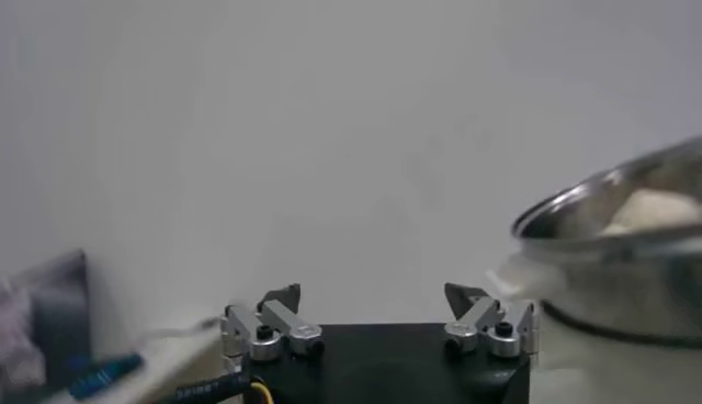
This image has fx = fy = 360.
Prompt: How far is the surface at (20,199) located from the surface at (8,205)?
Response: 3.5 cm

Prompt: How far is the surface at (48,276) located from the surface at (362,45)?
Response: 73.3 cm

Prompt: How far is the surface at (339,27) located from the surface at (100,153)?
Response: 54.1 cm

